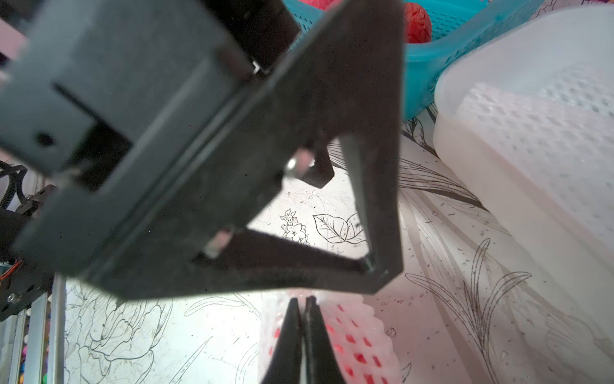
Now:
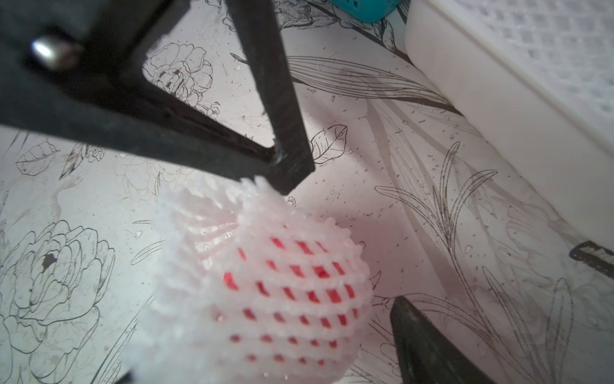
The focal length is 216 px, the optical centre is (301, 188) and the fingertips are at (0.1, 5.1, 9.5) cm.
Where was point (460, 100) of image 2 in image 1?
[488, 202]
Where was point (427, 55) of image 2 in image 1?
[454, 158]
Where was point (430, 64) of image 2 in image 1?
[458, 167]
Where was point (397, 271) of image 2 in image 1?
[428, 366]
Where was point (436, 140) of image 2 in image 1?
[465, 234]
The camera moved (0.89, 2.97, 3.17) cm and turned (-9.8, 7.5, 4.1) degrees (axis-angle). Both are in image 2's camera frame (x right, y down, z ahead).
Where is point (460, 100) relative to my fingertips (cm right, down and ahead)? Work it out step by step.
Same point in image 1: (488, 202)
Lens distortion: small, but non-square pixels can throw off triangulation
Depth by eye ~ 15.9 cm
Right of the camera ~ 11.7 cm
Down from the camera ~ -6.1 cm
From the fingertips = (right, down, depth) - fingertips = (11.7, -6.1, 15.9) - (0.1, 5.1, 9.5) = (11.6, -11.2, 6.4) cm
Between the fingers? no
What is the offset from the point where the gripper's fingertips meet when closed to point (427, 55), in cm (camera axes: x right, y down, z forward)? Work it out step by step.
Same point in image 1: (454, 158)
Lens distortion: small, but non-square pixels can throw off triangulation
Depth by eye ~ 16.6 cm
Right of the camera ~ 9.7 cm
Down from the camera ~ -9.5 cm
From the fingertips = (right, down, depth) - fingertips = (9.7, -9.5, 16.6) - (0.1, 5.1, 9.5) = (9.6, -14.6, 7.1) cm
Between the fingers? no
